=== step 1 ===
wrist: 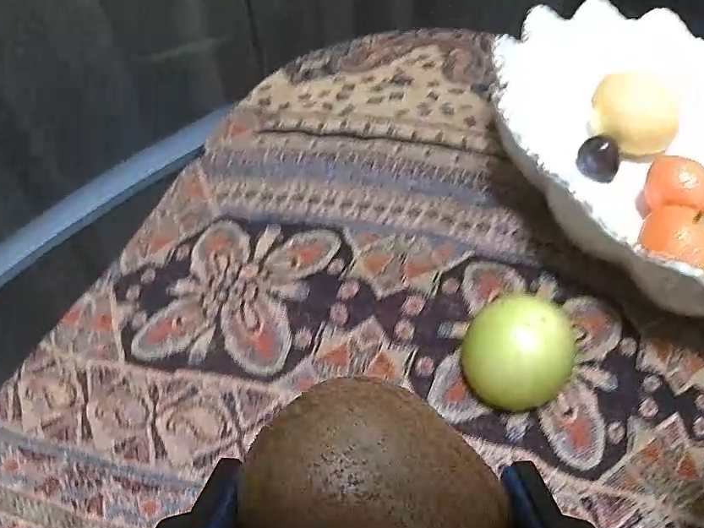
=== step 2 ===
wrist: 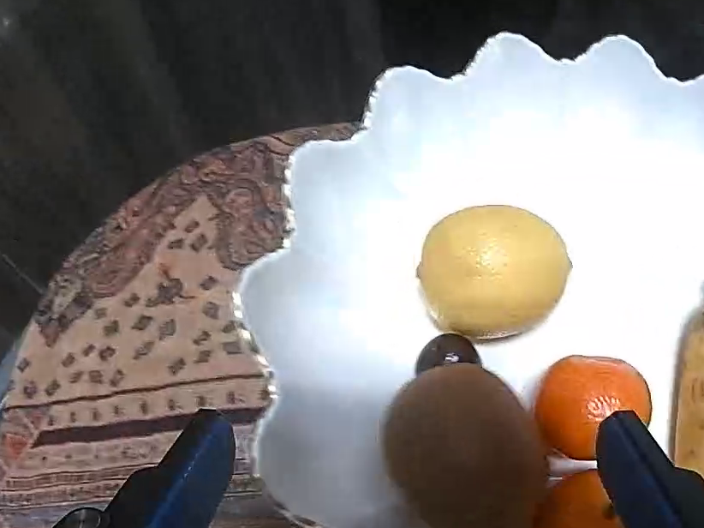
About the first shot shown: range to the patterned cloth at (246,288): 9.8 inches
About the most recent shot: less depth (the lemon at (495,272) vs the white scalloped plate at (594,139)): the lemon
